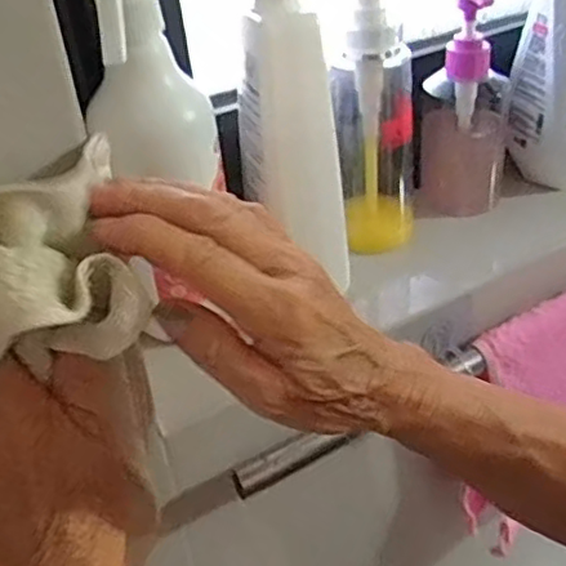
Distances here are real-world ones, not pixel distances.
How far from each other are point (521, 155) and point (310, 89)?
0.776 feet

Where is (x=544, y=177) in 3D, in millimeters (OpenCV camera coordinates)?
(208, -84, 562)

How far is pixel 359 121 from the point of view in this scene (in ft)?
1.56

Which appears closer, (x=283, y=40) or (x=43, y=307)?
(x=43, y=307)

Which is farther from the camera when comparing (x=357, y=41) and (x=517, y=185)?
(x=517, y=185)

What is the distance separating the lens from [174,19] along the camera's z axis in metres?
0.43

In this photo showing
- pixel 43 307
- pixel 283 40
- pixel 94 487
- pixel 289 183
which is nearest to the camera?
pixel 43 307

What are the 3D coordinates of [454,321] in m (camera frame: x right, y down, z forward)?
(0.112, 0.025, 0.470)

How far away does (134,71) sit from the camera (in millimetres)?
359

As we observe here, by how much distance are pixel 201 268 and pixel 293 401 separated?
63 mm

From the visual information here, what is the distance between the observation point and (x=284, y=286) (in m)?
0.28

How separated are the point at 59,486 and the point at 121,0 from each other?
0.705 feet

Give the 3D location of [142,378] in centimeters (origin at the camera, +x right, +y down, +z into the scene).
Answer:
(-6.7, 4.5, 36.0)

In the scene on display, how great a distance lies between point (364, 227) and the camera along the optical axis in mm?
526

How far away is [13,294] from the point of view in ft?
0.83

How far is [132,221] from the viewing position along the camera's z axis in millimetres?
282

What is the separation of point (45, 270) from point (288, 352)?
0.09 meters

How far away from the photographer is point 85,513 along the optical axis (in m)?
0.32

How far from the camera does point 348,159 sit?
49.8 centimetres

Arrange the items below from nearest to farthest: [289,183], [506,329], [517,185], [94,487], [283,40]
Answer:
1. [94,487]
2. [283,40]
3. [289,183]
4. [506,329]
5. [517,185]

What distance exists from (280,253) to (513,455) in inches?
5.60

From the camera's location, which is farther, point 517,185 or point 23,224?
point 517,185

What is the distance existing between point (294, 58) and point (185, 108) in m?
0.07
